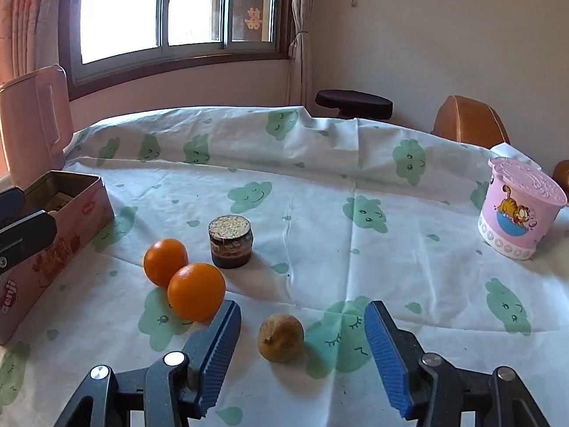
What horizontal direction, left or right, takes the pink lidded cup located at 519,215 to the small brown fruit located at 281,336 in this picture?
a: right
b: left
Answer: b: left
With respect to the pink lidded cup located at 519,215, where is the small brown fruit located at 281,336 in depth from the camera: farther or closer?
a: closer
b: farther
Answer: a: closer
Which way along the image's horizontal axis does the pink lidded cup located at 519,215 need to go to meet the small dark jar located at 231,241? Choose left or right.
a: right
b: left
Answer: b: left
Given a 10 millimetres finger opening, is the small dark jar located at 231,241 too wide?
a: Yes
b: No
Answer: a: Yes
